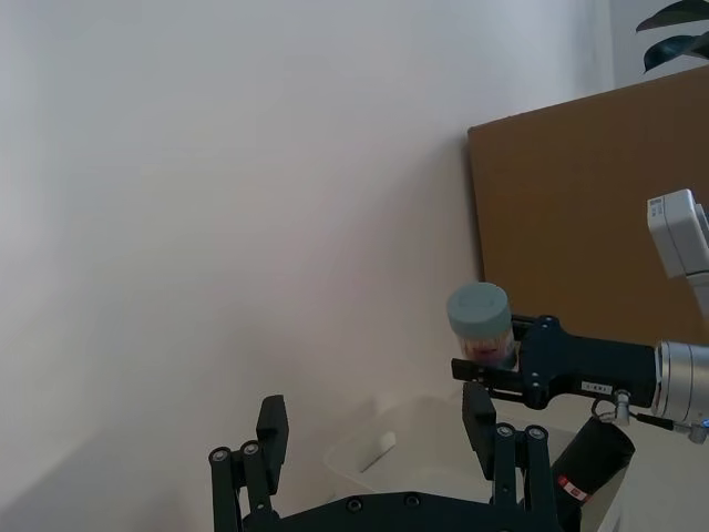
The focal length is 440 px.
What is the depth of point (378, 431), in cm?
61.5
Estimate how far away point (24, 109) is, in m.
0.381
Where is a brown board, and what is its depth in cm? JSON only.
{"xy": [567, 174], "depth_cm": 76.1}
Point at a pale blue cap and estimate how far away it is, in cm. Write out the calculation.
Location: (479, 307)
Edges: (448, 317), (508, 305)
Apparent span = sqrt((508 - 448)^2 + (317 - 305)^2) = 61 px
Real span ≈ 4.9 cm
Distance = focal length * real span / apparent span = 440 * 4.9 / 61 = 35.3 cm
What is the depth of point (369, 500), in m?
0.135
